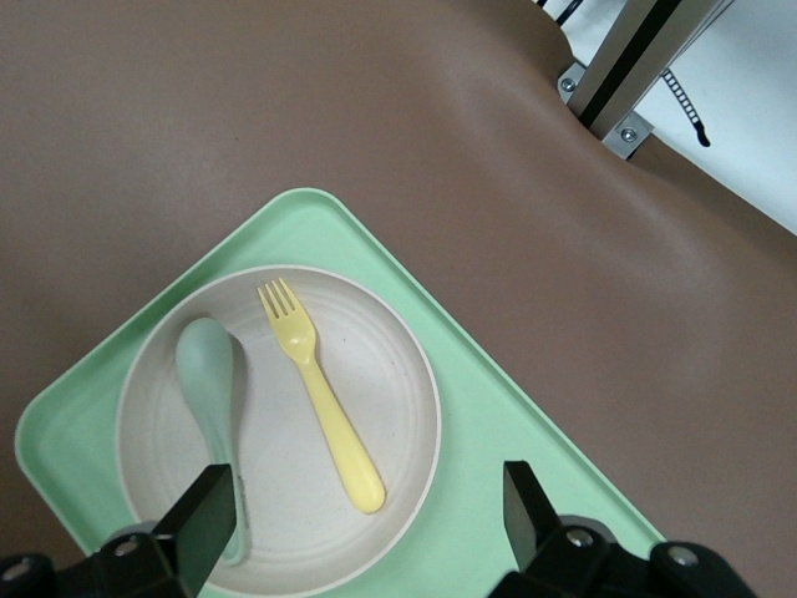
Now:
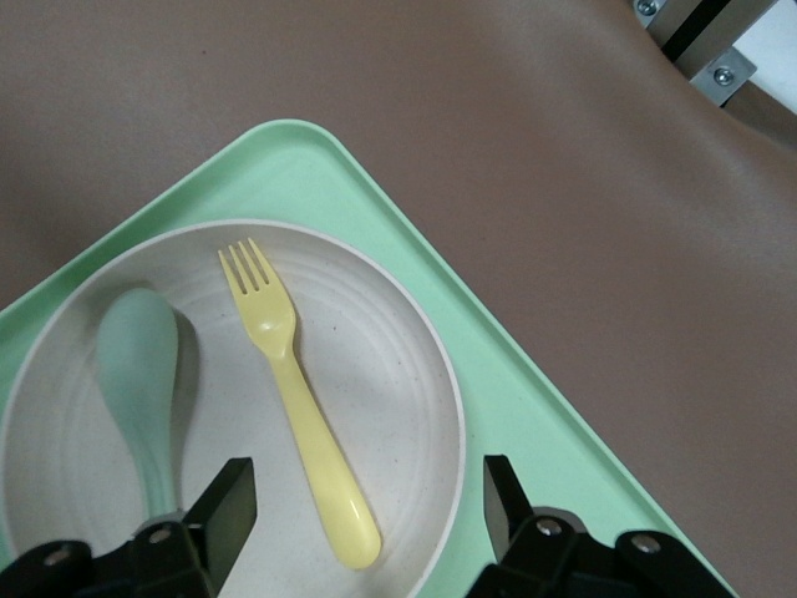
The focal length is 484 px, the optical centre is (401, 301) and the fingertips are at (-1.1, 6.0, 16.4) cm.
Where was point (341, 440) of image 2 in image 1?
[353, 421]
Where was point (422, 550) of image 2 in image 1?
[414, 495]
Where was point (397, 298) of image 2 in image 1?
[388, 316]
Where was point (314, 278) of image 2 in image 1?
[327, 304]
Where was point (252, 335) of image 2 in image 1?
[284, 348]
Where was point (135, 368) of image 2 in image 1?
[204, 374]
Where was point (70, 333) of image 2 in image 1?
[156, 352]
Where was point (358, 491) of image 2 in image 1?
[366, 457]
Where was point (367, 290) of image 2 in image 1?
[367, 311]
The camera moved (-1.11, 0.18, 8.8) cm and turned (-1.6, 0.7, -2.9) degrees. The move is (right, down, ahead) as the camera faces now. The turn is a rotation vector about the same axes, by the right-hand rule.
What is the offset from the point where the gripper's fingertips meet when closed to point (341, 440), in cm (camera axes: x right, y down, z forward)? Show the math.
In image 1: (353, 421)
Lens distortion: small
Corrected for the turn = (353, 421) rotated by (1.6, -0.7, 2.9) degrees = (342, 404)
Parallax in y = 404 - 440 = -36 px
Pixels from centre = 404 - 301 = 103 px
Depth = (focal length × move down - pixels from centre × move ahead) / parallax = (484 × 0.18 - 103 × 8.8) / (-36) = (87.12 - 906.4) / (-36) = -819.28 / (-36) = 22.8 cm
Right of the camera = (x - centre x) × depth / focal length = (341 - 401) × 22.8 / 484 = -2.8 cm
Down from the camera = (y - centre y) × depth / focal length = (440 - 301) × 22.8 / 484 = 6.5 cm
Offset = (right, down, depth) - fingertips = (-2.8, 6.5, 22.8) - (-1.1, 6.0, 16.4) = (-1.7, 0.5, 6.4) cm
Is that point where the fingertips would close? no
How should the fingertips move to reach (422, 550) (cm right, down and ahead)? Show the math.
In image 1: (414, 495)
Lens distortion: small
Corrected for the turn = (414, 495) rotated by (1.6, -0.7, 2.9) degrees = (399, 480)
Parallax in y = 480 - 550 = -70 px
Pixels from centre = 480 - 301 = 179 px
Depth = (focal length × move down - pixels from centre × move ahead) / parallax = (484 × 0.18 - 179 × 8.8) / (-70) = (87.12 - 1575.2) / (-70) = -1488.08 / (-70) = 21.3 cm
Right of the camera = (x - centre x) × depth / focal length = (422 - 401) × 21.3 / 484 = 0.9 cm
Down from the camera = (y - centre y) × depth / focal length = (550 - 301) × 21.3 / 484 = 11.0 cm
Offset = (right, down, depth) - fingertips = (0.9, 11.0, 21.3) - (-1.1, 6.0, 16.4) = (2.0, 5.0, 4.9) cm
Is that point where the fingertips would close? no
